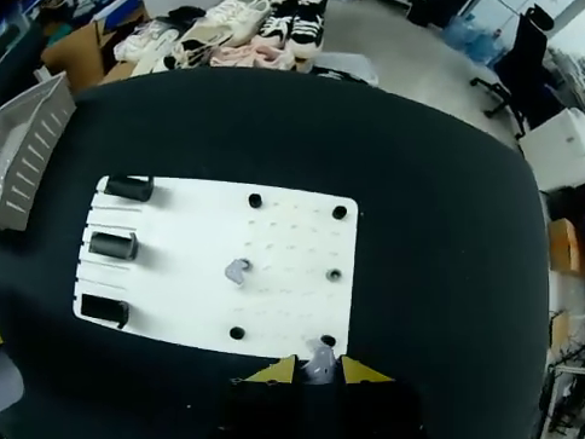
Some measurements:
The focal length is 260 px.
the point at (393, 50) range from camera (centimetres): 156.8
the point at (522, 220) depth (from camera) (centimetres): 28.5
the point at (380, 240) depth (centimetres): 25.0
